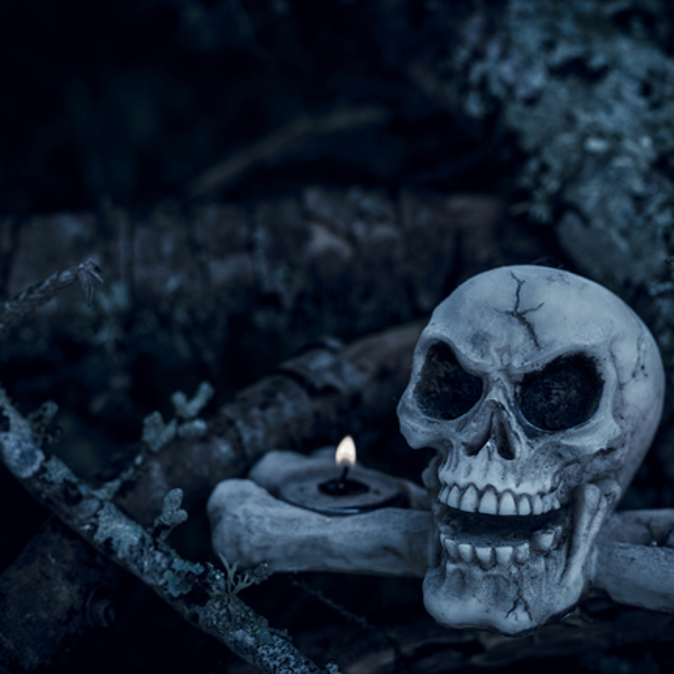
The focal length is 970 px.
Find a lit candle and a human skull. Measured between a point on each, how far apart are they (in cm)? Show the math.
Lit candle: pixel (340, 487), depth ~ 32.3 cm
Human skull: pixel (525, 439), depth ~ 27.3 cm
Difference in the image plane ~ 6.0 cm
Depth difference = 32.3 - 27.3 = 5.0 cm
Distance = sqrt(difference in the image plane**2 + depth difference**2) = sqrt(6.0**2 + 5.0**2) = 7.8 cm
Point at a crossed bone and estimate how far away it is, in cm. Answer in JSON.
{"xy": [607, 568], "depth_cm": 28.1}
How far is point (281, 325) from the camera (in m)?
0.474
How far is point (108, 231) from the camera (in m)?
0.455
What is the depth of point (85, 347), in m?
0.461
